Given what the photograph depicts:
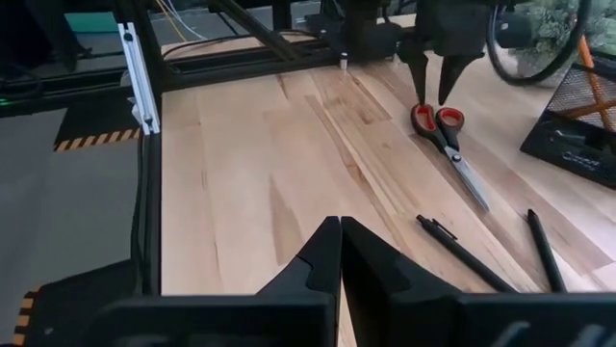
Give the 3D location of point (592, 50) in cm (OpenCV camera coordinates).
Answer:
(34.3, -15.2, 38.2)

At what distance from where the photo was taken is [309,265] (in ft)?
0.227

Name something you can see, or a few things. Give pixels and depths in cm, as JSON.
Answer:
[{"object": "handles", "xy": [437, 118], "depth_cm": 43.1}]

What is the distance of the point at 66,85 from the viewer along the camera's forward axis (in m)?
0.478

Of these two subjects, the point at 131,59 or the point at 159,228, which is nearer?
the point at 159,228

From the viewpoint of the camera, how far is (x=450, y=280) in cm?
27.4

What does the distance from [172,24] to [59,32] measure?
0.787 m

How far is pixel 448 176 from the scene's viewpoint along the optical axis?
1.200 ft

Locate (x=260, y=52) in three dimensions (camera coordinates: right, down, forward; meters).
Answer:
(-0.095, -0.212, 0.546)

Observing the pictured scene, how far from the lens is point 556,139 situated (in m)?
0.384

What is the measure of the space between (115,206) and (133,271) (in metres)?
1.299

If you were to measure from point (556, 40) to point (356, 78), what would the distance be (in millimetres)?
286

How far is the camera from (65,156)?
5.306 ft

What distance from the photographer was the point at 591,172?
0.358 metres

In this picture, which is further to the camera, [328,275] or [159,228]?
[159,228]

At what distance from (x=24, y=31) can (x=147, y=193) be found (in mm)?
2762

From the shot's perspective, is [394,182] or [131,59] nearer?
[394,182]

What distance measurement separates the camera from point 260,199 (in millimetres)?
340
